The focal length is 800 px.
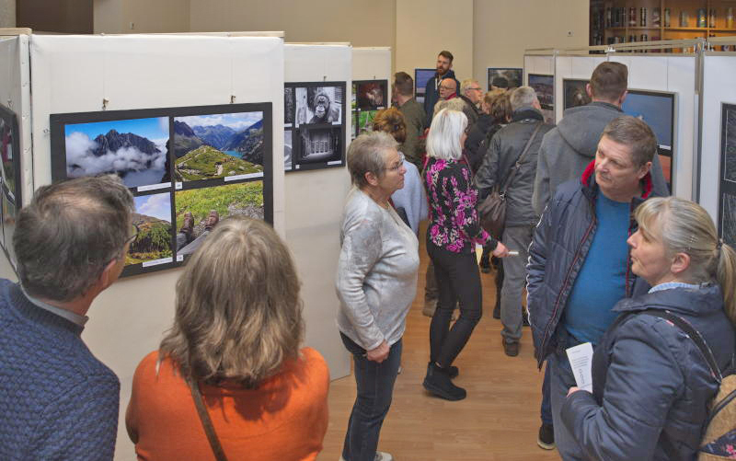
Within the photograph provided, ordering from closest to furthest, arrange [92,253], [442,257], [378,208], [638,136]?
[92,253]
[638,136]
[378,208]
[442,257]

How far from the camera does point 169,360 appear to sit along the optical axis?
177 cm

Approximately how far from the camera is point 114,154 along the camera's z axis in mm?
3105

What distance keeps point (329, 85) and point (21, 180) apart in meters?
2.22

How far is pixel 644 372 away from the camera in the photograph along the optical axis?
6.19ft

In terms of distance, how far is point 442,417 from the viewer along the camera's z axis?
4.62 m

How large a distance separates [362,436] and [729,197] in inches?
74.9

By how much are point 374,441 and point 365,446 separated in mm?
46

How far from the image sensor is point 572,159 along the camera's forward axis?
387 cm

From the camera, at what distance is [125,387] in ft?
11.2

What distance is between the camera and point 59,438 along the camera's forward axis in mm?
1526

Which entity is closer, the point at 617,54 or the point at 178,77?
the point at 178,77

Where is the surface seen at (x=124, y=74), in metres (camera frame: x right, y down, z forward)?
(-0.95, -0.61, 3.12)

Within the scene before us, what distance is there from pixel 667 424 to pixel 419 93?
11184 millimetres

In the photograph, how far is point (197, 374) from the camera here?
1.72 m

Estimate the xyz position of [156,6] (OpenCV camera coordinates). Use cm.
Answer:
(-325, -344, 1227)

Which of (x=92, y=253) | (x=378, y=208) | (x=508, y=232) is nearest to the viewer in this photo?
(x=92, y=253)

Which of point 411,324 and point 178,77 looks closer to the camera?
point 178,77

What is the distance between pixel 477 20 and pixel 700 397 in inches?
507

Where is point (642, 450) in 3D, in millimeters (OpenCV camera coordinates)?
(662, 530, 1922)

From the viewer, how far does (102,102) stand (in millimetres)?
3062

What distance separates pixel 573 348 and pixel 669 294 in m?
0.53

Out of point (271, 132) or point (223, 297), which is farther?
point (271, 132)
